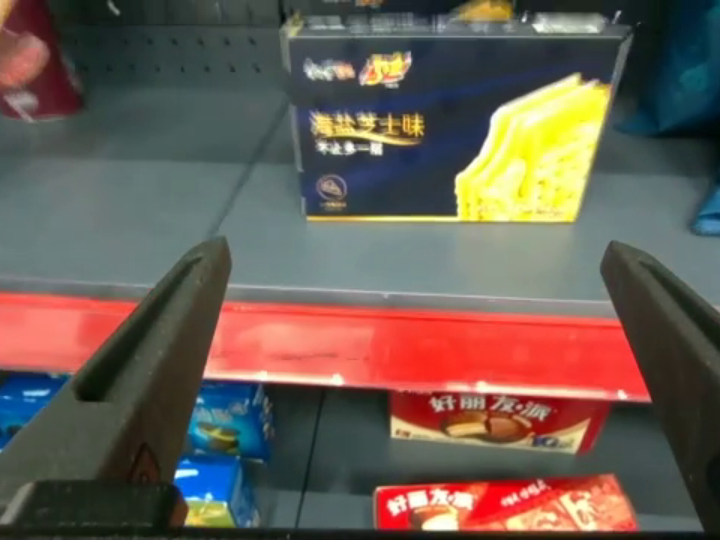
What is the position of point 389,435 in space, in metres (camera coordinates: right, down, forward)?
(0.040, 0.220, 0.651)

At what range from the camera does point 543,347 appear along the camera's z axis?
245 millimetres

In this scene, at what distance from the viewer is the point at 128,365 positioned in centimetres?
8.5

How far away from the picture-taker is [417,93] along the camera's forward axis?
0.265m

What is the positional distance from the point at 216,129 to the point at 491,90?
0.833 ft

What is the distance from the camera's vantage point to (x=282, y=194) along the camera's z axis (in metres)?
0.341

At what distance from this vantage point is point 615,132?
399 mm

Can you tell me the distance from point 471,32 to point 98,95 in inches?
15.60

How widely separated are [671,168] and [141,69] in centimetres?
48.8

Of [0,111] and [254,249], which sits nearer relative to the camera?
[254,249]

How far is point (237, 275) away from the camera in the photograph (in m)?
0.274

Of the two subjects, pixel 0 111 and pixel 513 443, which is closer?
pixel 0 111

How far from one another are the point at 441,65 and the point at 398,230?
0.100 metres

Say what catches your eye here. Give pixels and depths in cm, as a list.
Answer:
- dark blue box (455, 128): 27.6 cm

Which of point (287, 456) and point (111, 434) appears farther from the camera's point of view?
point (287, 456)

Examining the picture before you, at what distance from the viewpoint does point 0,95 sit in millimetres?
424

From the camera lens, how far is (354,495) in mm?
600

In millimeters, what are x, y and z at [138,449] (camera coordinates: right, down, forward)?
(-34, 28, 77)
